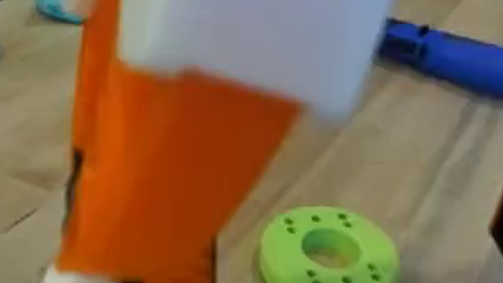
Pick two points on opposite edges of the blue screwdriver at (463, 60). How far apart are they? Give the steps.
Physical size ~ 4.5 cm
Endpoints: (457, 85), (470, 39)
Size in pixels = sqrt((470 - 457)**2 + (85 - 39)**2) = 48 px
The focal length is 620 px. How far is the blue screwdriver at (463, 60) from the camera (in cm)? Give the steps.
Distance = focal length * physical size / size in pixels = 620 * 4.5 / 48 = 58.1 cm
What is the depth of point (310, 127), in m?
0.547
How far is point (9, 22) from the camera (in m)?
0.689
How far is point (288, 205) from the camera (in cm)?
45.8
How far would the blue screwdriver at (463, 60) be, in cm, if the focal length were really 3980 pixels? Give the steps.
Distance = focal length * physical size / size in pixels = 3980 * 4.5 / 48 = 373.1 cm
